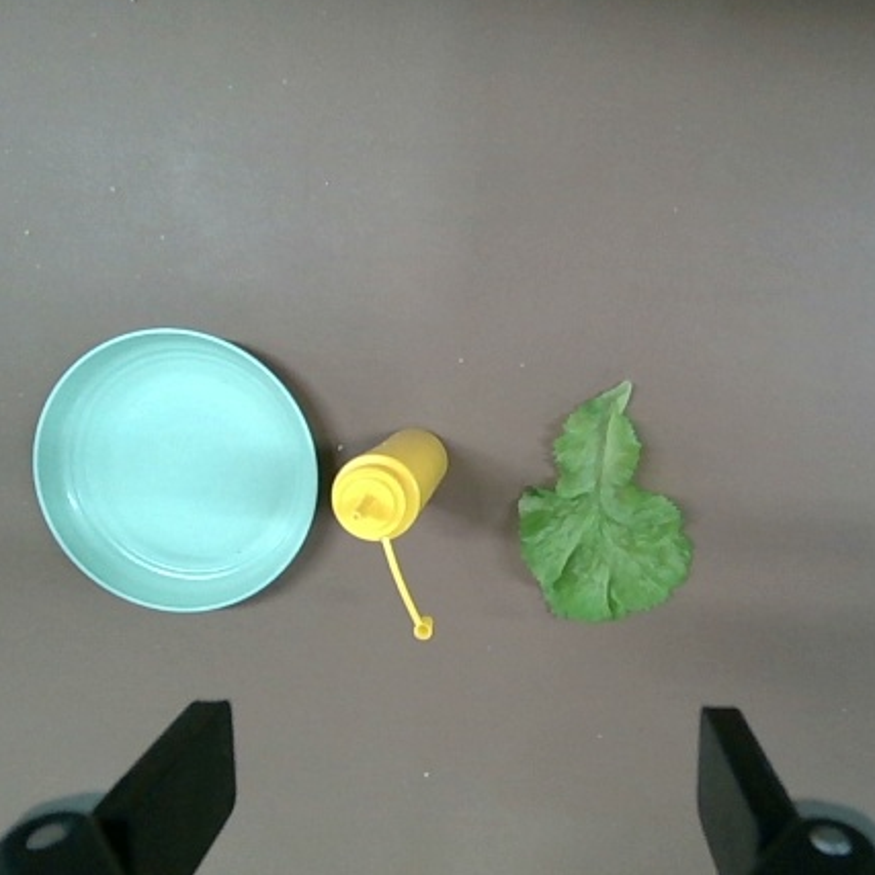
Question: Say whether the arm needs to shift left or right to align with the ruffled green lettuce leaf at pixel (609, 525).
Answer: right

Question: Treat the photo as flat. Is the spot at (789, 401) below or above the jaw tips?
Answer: above

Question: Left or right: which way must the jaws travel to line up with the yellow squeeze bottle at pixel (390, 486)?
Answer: left

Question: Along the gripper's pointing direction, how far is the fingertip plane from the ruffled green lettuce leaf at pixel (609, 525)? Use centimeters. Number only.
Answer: 38.9

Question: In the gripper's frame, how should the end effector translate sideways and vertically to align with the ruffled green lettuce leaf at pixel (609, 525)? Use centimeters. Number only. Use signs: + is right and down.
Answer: (7.3, 4.8)

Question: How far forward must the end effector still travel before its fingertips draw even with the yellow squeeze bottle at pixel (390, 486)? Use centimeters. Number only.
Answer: 25.4

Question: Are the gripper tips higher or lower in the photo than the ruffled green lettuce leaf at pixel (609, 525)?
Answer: lower

